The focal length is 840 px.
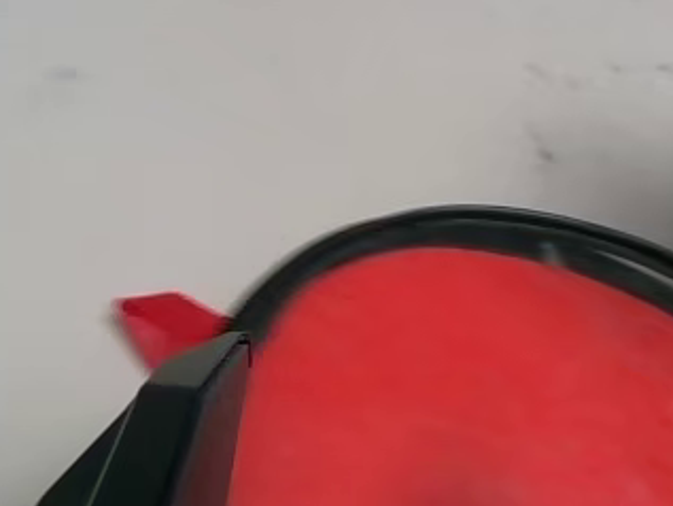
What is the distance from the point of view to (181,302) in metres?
0.221

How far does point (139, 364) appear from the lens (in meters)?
0.209

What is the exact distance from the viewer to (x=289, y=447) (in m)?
0.191

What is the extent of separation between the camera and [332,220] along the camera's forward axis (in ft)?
0.825

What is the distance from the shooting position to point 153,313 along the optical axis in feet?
0.712

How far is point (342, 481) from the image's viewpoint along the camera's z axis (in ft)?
0.615
